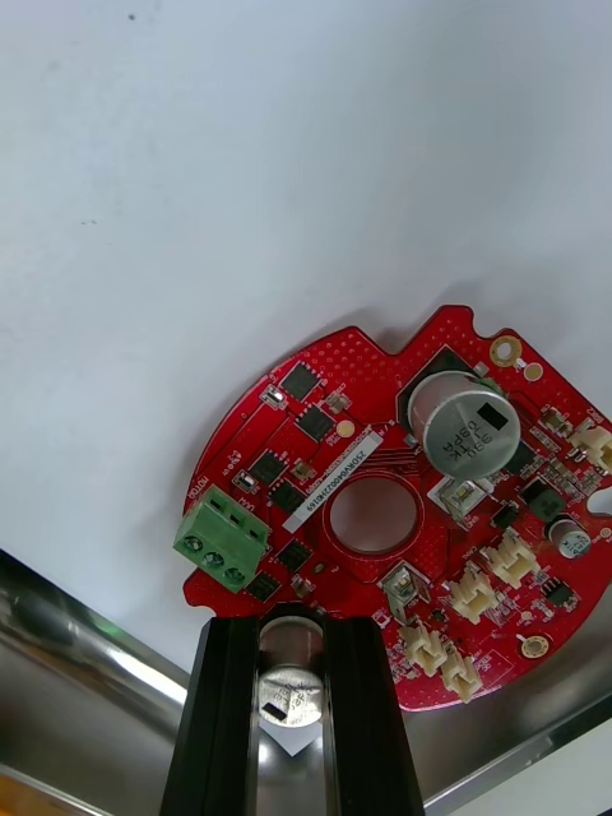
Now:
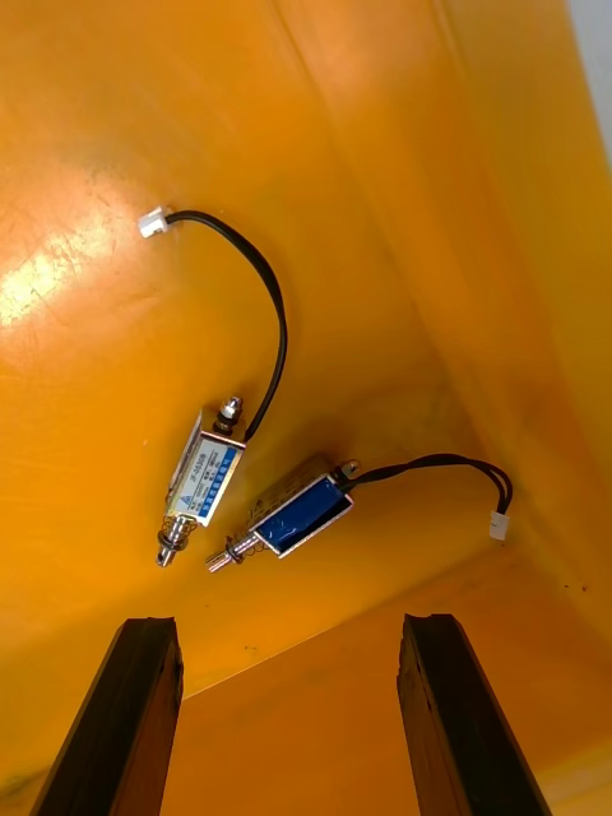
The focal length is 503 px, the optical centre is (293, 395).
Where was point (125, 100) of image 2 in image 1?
out of view
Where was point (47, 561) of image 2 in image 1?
out of view
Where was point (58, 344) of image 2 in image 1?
out of view
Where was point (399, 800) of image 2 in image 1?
out of view
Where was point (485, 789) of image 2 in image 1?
on the gripper
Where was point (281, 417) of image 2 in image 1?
out of view
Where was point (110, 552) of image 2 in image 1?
out of view
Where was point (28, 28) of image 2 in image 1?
out of view
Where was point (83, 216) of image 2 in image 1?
out of view
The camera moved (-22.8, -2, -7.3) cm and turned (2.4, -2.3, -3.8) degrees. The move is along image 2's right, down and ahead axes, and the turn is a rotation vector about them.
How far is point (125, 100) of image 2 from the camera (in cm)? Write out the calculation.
Same point in image 1: out of view, so can't triangulate
Estimated depth ≈ 11.8 cm
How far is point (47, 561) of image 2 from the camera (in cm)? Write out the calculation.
Same point in image 1: out of view, so can't triangulate
Estimated depth ≈ 16.3 cm
